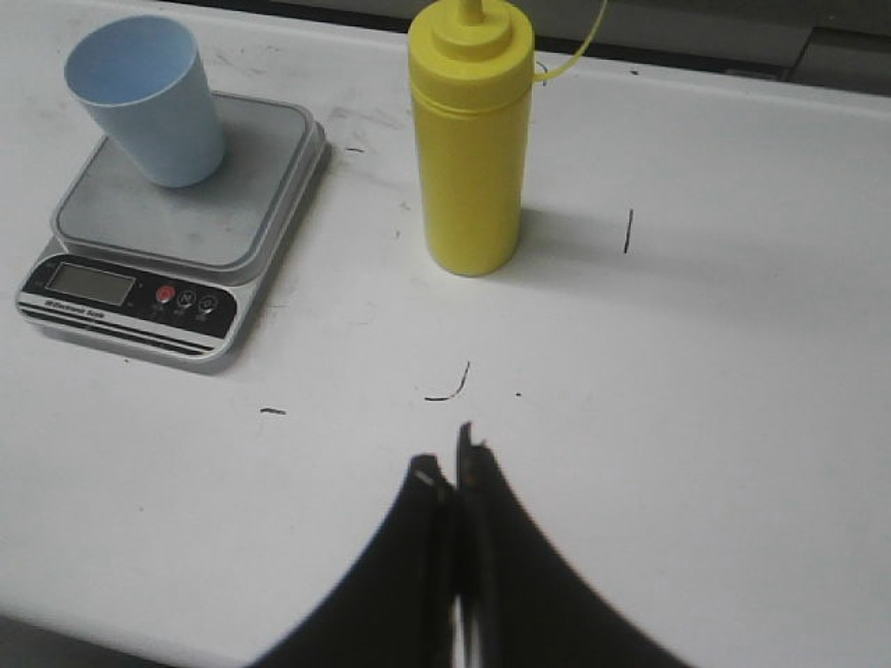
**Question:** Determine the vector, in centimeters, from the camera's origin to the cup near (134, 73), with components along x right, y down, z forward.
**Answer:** -19.0, -14.8, 41.4

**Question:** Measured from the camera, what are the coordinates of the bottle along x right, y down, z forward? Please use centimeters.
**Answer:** 0.9, -11.9, 30.2

